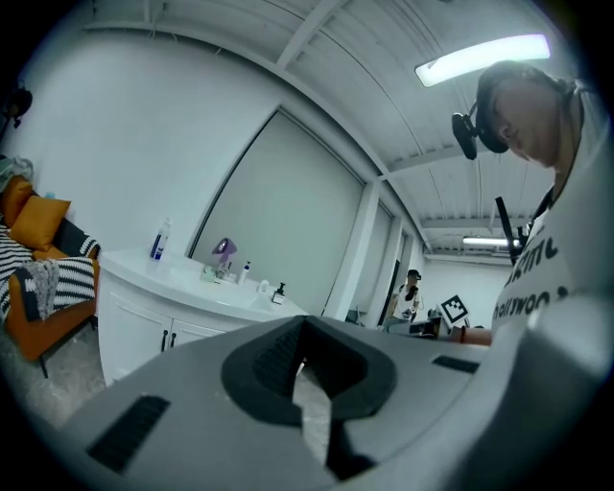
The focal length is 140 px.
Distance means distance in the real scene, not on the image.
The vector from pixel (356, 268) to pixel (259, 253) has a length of 1.15 m.
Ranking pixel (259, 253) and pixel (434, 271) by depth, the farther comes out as pixel (434, 271).
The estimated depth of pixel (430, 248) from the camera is 3.17 m.
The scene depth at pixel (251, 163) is 1.15 m.
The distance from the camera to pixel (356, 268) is 1.70 m.
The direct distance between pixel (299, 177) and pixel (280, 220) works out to 0.49 m.
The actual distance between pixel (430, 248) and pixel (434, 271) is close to 0.64 m.
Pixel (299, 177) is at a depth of 1.40 m.
